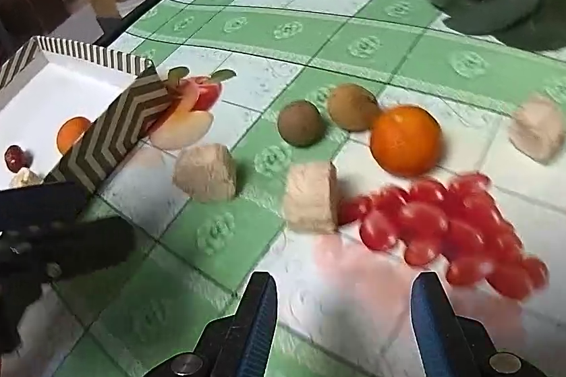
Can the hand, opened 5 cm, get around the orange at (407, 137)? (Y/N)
Y.
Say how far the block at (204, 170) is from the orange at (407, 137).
Around 9.6 cm.
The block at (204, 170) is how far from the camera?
Around 19.3 cm.
